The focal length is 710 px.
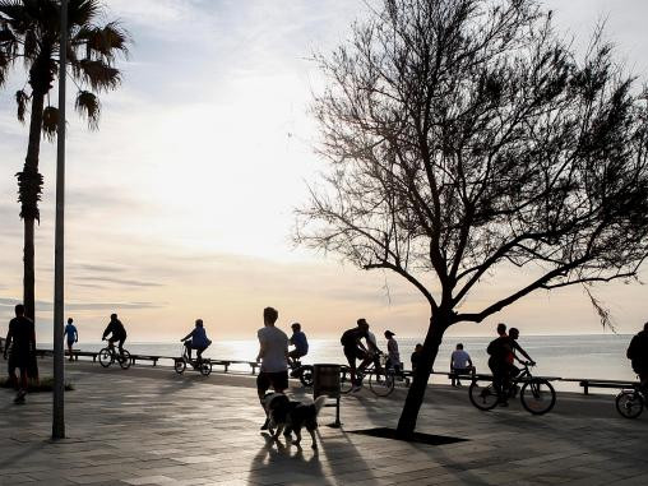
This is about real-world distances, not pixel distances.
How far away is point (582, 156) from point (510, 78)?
1687 millimetres

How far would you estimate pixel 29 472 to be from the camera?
823 cm

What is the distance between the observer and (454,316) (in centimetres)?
1249

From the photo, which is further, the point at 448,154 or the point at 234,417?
the point at 234,417

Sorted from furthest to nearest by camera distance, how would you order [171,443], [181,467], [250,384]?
1. [250,384]
2. [171,443]
3. [181,467]

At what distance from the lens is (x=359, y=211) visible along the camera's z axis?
1256 centimetres

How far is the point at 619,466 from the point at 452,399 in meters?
9.34

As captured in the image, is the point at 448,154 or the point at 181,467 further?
the point at 448,154

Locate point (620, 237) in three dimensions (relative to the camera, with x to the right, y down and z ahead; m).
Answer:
(4.85, -0.08, 11.83)

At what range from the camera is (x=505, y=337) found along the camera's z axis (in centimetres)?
1575

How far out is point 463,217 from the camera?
11943 mm

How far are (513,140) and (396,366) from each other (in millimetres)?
13080

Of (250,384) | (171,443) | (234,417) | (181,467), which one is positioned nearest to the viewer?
(181,467)

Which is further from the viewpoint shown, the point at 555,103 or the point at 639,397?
the point at 639,397

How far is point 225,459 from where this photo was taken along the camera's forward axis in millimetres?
9422

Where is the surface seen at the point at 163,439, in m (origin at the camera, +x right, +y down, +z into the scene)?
(-2.52, 3.09, 11.07)

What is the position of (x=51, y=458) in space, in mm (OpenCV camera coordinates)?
(-3567, 2824, 9156)

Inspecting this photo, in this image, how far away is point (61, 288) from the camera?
36.4ft

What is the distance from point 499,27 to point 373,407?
896cm

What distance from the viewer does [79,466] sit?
8717 mm

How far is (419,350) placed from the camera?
21.9m

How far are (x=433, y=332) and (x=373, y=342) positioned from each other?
6794mm

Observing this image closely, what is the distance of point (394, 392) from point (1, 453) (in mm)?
12811
